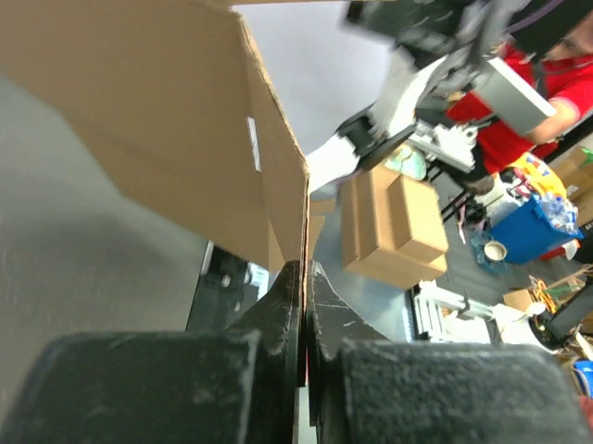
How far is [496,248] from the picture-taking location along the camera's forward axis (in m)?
2.78

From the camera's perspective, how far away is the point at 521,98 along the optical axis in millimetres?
900

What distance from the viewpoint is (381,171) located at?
87.5cm

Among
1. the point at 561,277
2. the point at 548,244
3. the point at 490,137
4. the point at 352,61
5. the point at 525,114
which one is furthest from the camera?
the point at 561,277

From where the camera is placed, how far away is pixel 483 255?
9.062 feet

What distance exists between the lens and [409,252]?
0.74 meters

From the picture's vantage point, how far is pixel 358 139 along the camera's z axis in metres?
0.66

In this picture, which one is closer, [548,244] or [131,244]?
[131,244]

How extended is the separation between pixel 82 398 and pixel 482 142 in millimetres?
1761

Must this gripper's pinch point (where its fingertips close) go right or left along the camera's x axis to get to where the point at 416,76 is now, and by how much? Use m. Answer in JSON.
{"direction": "right", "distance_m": 0.165}

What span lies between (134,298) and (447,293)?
2.397 feet

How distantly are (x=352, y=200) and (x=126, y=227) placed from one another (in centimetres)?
50.3

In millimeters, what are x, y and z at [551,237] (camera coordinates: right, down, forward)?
(1832, 107, 2619)

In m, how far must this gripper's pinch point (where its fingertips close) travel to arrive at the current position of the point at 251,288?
0.55

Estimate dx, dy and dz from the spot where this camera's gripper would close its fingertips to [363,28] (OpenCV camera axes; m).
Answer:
(0.049, -0.176, 0.141)

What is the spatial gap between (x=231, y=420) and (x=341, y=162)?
63.9cm

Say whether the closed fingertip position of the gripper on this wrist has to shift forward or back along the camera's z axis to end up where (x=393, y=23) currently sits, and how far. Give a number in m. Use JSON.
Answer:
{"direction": "forward", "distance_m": 0.184}

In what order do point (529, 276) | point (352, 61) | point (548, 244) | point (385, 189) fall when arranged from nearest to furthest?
point (352, 61), point (385, 189), point (548, 244), point (529, 276)

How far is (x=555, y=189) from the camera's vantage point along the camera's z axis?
2.85m

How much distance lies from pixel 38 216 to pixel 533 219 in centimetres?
299.0

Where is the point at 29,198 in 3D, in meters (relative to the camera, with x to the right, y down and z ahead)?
(-0.439, -0.039, 0.577)

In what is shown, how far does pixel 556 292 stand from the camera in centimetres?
267.2

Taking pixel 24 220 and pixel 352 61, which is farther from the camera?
pixel 352 61

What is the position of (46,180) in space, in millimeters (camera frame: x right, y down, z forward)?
(-432, -71, 607)

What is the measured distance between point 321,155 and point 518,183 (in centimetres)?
281.8

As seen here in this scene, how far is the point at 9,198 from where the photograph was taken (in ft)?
1.84

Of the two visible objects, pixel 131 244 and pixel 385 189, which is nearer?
pixel 131 244
